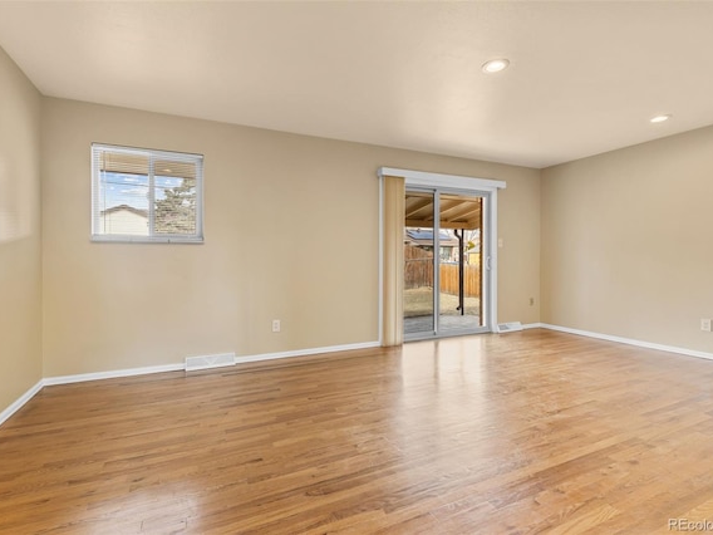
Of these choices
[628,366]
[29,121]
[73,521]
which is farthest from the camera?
[628,366]

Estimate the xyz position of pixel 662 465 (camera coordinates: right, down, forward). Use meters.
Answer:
(1.64, 1.06, 1.93)

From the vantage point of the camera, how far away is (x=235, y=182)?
3661 mm

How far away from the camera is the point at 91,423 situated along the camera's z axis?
2.32 meters

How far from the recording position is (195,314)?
351cm

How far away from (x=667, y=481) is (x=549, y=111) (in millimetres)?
3045

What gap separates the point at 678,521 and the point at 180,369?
365cm

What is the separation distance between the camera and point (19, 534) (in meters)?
1.37

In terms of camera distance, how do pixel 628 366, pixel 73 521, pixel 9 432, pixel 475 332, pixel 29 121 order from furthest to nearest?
pixel 475 332 → pixel 628 366 → pixel 29 121 → pixel 9 432 → pixel 73 521

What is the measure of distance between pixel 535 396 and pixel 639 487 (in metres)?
1.13

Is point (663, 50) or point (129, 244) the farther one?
point (129, 244)

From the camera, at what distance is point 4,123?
7.64ft

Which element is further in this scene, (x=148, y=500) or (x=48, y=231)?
(x=48, y=231)

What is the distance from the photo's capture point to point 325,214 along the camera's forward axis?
4.14 metres

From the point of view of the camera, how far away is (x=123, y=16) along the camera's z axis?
6.60 feet

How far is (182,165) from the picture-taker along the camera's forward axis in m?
3.47

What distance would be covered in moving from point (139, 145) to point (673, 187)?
228 inches

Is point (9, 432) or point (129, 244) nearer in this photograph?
point (9, 432)

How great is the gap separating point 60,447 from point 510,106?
4.26m

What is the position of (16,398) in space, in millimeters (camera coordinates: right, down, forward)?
(-2514, 970, 2534)

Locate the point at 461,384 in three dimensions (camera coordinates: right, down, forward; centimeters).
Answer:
(92, 103, 312)

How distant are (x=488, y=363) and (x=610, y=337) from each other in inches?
89.6

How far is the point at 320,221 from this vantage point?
4108 mm
